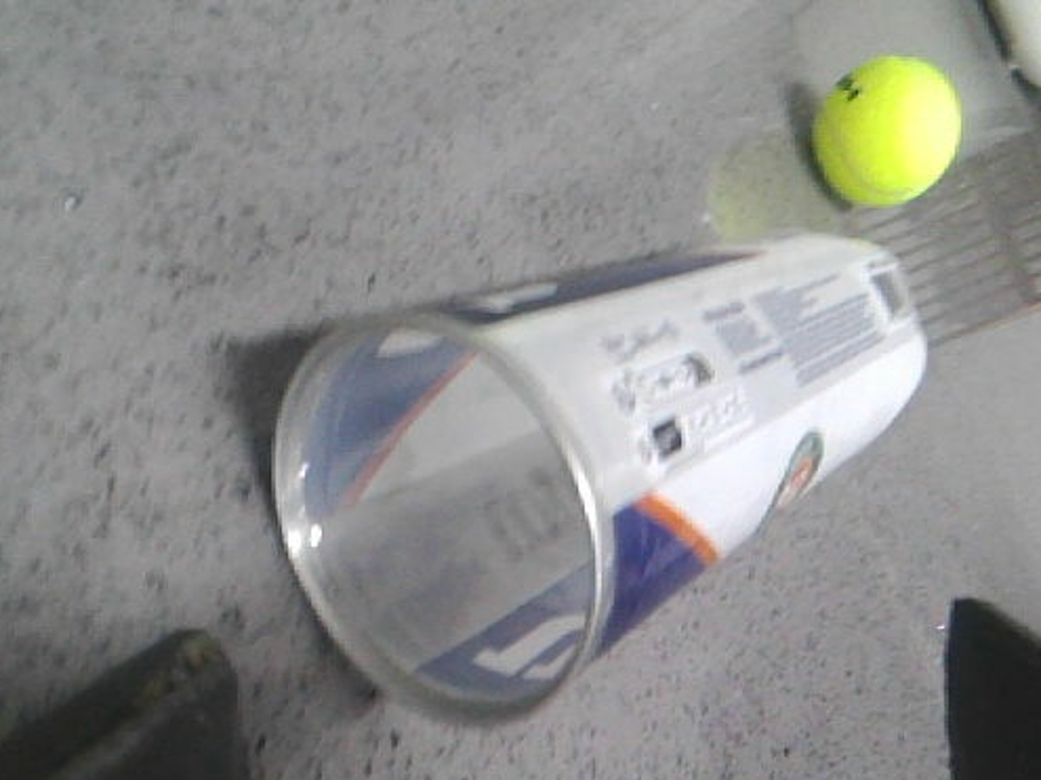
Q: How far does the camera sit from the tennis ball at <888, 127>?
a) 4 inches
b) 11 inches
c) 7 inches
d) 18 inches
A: d
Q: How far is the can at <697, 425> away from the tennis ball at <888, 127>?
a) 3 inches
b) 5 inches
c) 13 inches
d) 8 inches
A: c
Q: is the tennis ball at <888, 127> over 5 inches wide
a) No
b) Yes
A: a
